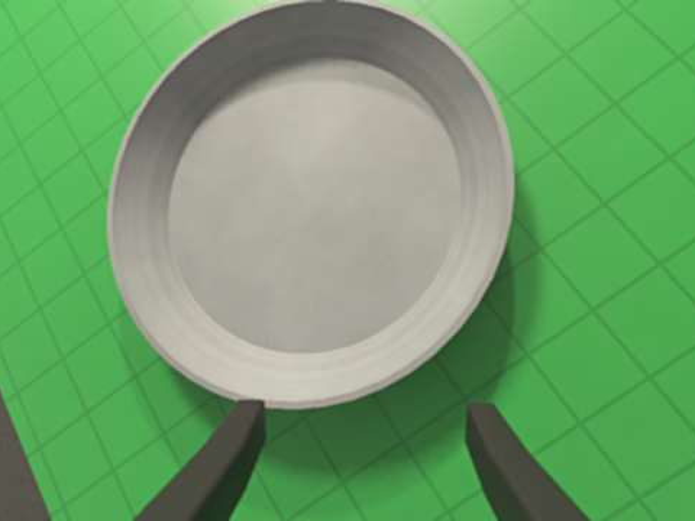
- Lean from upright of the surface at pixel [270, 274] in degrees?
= 90
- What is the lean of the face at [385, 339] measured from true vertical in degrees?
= 48
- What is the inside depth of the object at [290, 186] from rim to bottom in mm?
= 16
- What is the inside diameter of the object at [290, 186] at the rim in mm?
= 165
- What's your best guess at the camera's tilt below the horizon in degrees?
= 73
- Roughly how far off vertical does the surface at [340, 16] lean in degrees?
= 44
